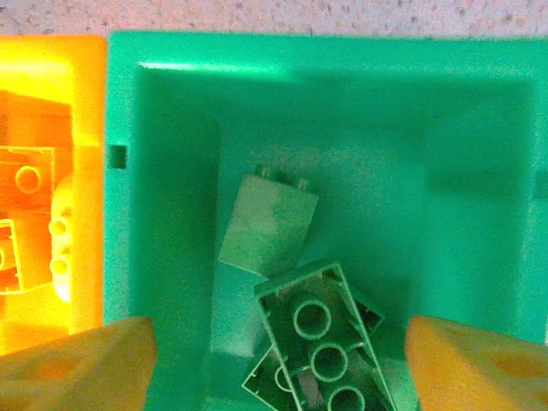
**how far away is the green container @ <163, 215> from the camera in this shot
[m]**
0.112 metres

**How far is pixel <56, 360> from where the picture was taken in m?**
0.070 metres

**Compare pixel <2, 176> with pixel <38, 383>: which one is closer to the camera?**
pixel <38, 383>

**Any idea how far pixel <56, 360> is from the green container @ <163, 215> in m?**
0.052 metres

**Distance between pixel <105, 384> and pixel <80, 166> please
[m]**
0.061 metres

